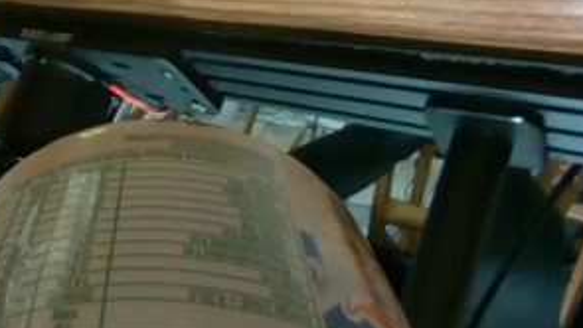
Prompt: Pick the farther one: the point at <321, 72> or the point at <471, 8>.
Response: The point at <321, 72>.

Prompt: Pick the farther one: the point at <119, 99> or the point at <429, 103>.
Response: The point at <119, 99>.

Prompt: Estimate the real-world distance between the point at <495, 83> and the point at <471, 8>. A rough figure will do.
Response: 4 cm.

Prompt: More than 20 cm between the camera and the point at <532, 113>?
Response: Yes.

Prompt: From this vantage point, how far off is the point at <495, 83>? A rough figure will do.
Response: 28 cm.

Prompt: From the point at <532, 113>, how far is the point at <321, 72>? A rough figure will do.
Response: 9 cm.

Prompt: Could you tell me how far apart the point at <119, 99> and the point at <429, 103> really are? A rough figure will do.
Response: 21 cm.

Prompt: Camera-to-point at <402, 95> range? A rough figure will do.
Response: 31 cm.

